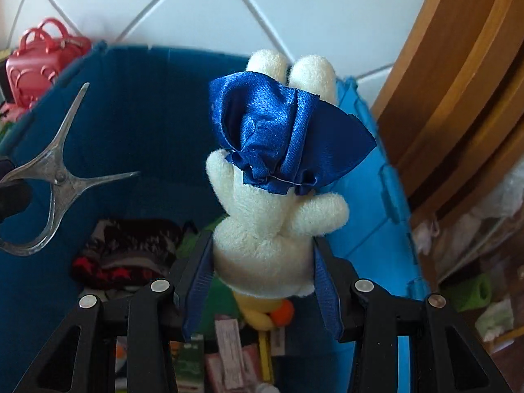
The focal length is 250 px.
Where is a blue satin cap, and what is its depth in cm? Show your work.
Location: (276, 178)
Opposite edges: (209, 111), (354, 168)
Span in pixels = √((354 − 209)² + (168 − 111)²) = 156 px
True span ≈ 6.0 cm
Distance = focal length × true span ÷ span in pixels = 250 × 6.0 ÷ 156 = 9.6 cm
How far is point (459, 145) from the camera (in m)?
0.407
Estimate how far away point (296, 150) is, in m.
0.085
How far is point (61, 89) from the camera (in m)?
0.221
